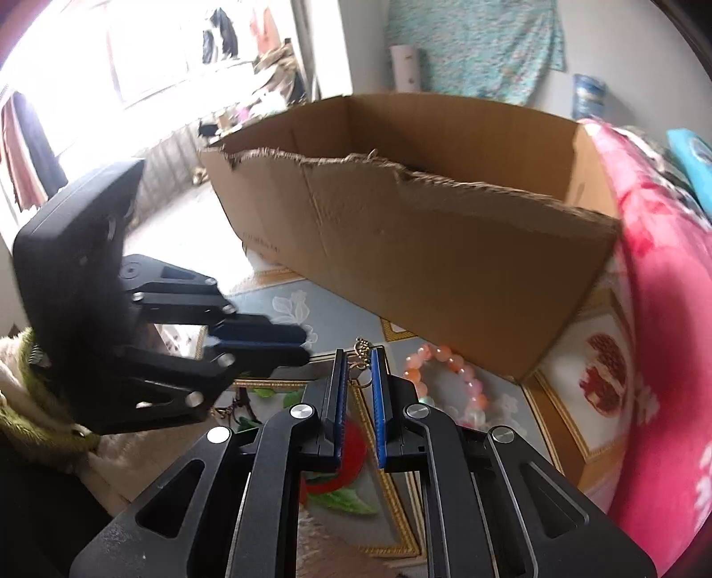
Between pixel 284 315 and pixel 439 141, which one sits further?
pixel 439 141

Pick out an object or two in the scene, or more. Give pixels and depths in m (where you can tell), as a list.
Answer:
- small gold chain [362,345]
- pale blue tabletop [276,307]: 0.238 m
- green sleeve [27,400]
- pink quilt [659,289]
- large torn-edged cardboard box [445,249]: 0.129 m

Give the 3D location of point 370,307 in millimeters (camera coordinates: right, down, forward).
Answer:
(5, 12, 215)

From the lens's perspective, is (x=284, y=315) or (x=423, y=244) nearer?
(x=423, y=244)

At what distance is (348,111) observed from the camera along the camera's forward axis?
0.334 m

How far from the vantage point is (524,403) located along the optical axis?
14.9cm

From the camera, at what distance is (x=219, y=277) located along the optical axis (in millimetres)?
279

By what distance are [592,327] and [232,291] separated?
1.133 ft

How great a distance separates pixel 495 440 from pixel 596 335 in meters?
0.186

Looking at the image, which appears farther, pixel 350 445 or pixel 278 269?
pixel 278 269

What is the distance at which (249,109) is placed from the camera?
1.554 meters

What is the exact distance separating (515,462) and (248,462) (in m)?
0.075

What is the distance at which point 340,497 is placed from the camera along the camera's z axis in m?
0.129

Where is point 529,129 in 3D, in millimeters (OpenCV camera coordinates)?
(176, -174, 214)

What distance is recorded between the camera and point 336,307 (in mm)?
230

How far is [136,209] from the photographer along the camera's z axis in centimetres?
162.7

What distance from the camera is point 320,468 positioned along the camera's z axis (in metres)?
0.067

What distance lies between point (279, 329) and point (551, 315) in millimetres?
154
